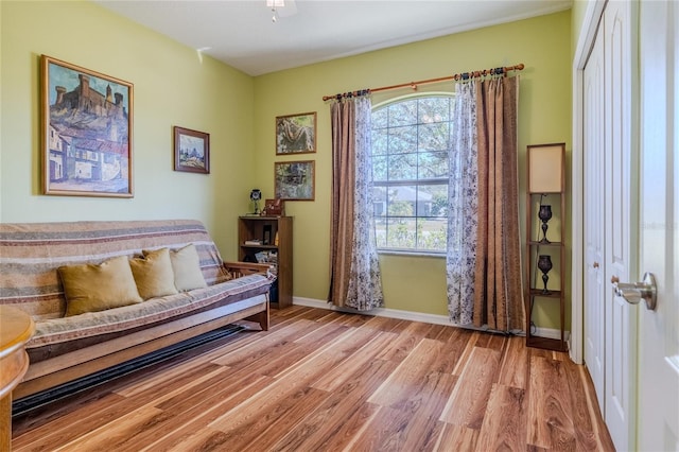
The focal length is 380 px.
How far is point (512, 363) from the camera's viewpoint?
2705mm

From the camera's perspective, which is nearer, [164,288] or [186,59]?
[164,288]

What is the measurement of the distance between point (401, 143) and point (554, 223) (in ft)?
5.27

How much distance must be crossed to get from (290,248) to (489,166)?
2.33 m

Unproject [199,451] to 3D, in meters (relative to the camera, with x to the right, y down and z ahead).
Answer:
(-0.63, 1.02, 1.70)

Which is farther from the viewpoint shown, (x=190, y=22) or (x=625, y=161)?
(x=190, y=22)

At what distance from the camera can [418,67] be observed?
3746 mm

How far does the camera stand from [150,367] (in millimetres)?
2602

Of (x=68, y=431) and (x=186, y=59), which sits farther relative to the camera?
(x=186, y=59)

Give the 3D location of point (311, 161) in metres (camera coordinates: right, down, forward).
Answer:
(-0.32, -0.74, 4.33)

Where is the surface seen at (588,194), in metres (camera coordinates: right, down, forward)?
(1.65, -0.21, 2.50)

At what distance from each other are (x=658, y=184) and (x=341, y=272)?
3395 millimetres

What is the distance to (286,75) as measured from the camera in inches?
177

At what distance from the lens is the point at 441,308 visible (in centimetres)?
369

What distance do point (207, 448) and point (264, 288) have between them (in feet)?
5.67

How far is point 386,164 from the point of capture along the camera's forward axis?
13.1 feet

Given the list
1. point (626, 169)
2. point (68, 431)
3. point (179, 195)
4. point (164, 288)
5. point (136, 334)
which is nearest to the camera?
point (626, 169)

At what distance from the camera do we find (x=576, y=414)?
6.58ft

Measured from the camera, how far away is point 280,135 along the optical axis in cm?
452

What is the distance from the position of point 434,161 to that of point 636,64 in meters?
2.51

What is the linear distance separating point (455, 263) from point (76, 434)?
9.68ft

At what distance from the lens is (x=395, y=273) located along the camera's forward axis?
12.8 feet

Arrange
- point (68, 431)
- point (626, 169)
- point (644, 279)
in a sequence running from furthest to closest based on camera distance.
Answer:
point (68, 431), point (626, 169), point (644, 279)
